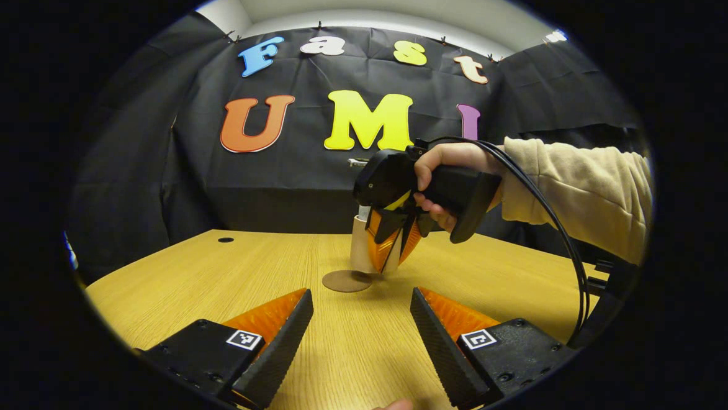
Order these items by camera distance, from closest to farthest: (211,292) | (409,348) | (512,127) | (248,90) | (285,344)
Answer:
(285,344) < (409,348) < (211,292) < (248,90) < (512,127)

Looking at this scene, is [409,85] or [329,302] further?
[409,85]

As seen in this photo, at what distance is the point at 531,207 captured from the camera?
0.154m

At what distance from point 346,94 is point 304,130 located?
24.0 cm

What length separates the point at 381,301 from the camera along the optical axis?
255 millimetres

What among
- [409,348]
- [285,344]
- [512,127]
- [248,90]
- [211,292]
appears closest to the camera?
[285,344]

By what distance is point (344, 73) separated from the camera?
67.2cm

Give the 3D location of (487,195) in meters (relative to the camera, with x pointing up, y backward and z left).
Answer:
(0.011, -0.162, -0.117)

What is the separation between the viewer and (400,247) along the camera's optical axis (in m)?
0.281

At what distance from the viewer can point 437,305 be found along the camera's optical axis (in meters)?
0.114

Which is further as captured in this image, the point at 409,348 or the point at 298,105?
the point at 298,105

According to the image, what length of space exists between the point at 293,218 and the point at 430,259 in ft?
1.529

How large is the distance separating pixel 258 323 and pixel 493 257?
537mm

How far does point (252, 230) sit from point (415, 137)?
73.9cm

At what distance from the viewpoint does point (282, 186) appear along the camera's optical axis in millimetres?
635

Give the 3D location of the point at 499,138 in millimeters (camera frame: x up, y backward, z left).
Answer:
(360, -726, -632)

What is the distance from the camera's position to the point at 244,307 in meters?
0.195

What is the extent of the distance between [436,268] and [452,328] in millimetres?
320

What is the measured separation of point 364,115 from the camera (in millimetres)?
691

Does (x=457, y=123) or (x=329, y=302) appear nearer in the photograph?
(x=329, y=302)

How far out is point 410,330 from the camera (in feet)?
0.603

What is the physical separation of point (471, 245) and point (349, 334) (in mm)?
508

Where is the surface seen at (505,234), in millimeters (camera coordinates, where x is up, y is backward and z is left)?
(-151, -763, -675)
